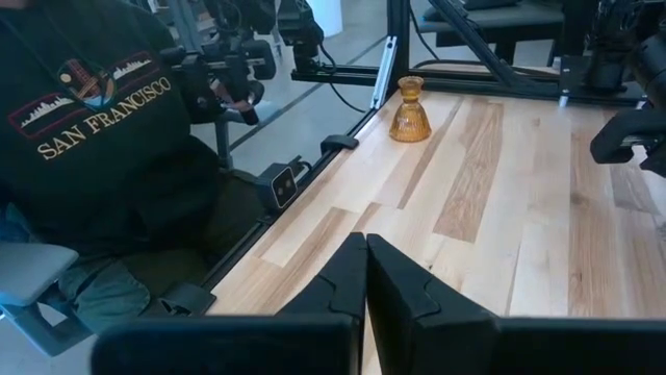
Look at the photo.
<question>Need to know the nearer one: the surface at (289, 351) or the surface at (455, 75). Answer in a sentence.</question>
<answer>The surface at (289, 351) is closest.</answer>
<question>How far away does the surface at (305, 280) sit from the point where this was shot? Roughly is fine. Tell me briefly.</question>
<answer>About 350 millimeters from the camera.</answer>
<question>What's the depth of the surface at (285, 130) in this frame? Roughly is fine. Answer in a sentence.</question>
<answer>The depth is 2542 millimeters.</answer>
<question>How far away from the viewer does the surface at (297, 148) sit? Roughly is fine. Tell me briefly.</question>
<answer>About 2302 millimeters.</answer>
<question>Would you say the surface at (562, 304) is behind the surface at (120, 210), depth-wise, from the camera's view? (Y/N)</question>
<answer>N</answer>
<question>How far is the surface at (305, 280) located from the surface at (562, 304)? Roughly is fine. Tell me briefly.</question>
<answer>Roughly 237 millimeters in a straight line.</answer>
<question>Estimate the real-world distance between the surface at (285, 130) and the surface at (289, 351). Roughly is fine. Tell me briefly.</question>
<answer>Approximately 2572 millimeters.</answer>
